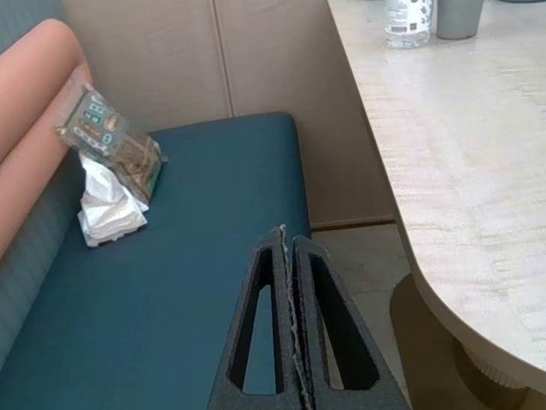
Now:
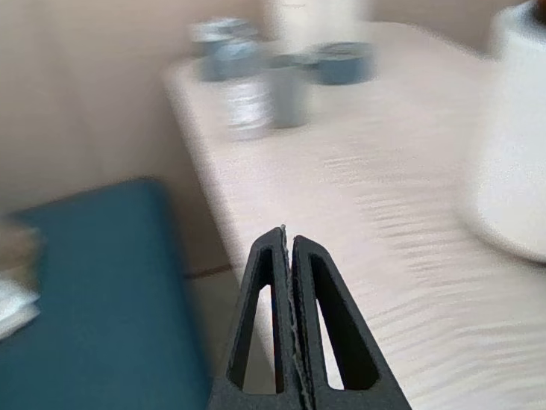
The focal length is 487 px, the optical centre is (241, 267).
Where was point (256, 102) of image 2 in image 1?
[420, 1]
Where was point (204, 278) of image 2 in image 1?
[323, 233]
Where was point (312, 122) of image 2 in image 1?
[485, 35]
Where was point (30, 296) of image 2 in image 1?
[142, 206]
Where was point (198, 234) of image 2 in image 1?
[321, 184]
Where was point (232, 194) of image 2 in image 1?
[378, 95]
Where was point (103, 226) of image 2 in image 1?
[226, 152]
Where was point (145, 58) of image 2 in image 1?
out of view
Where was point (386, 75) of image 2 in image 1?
out of view
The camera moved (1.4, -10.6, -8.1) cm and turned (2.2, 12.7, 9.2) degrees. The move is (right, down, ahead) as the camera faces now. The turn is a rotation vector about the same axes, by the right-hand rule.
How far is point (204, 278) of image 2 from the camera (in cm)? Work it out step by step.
Same point in image 1: (323, 233)
Lens distortion: small
Without the rotation = (323, 233) rotated by (-2.2, -12.7, -9.2) degrees = (210, 248)
Disparity in y = 248 - 278 = -30 px
Pixels from centre = 248 - 267 = -19 px
Depth = (focal length · move down - pixels from centre · move ahead) / disparity = (487 · (-10.6) - (-19) · (-8.1)) / (-30) = (-5162.2 - 153.9) / (-30) = -5316.1 / (-30) = 177.2 cm
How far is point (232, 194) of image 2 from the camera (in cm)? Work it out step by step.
Same point in image 1: (378, 95)
Lens distortion: small
Without the rotation = (378, 95) rotated by (-2.2, -12.7, -9.2) degrees = (240, 110)
Disparity in y = 110 - 194 = -84 px
Pixels from centre = 110 - 267 = -157 px
Depth = (focal length · move down - pixels from centre · move ahead) / disparity = (487 · (-10.6) - (-157) · (-8.1)) / (-84) = (-5162.2 - 1271.7) / (-84) = -6433.9 / (-84) = 76.6 cm
